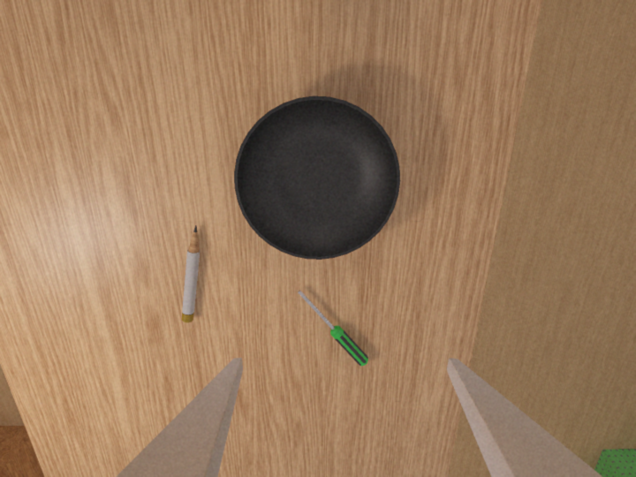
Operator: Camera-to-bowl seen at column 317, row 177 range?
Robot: 15.0 in
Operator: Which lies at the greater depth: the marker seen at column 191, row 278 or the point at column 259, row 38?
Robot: the marker seen at column 191, row 278
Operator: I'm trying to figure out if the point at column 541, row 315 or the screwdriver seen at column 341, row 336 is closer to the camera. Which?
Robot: the screwdriver seen at column 341, row 336
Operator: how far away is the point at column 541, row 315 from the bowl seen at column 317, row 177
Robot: 44.8 in
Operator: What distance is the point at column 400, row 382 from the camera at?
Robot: 19.2 in
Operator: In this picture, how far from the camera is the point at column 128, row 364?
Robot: 18.6 in
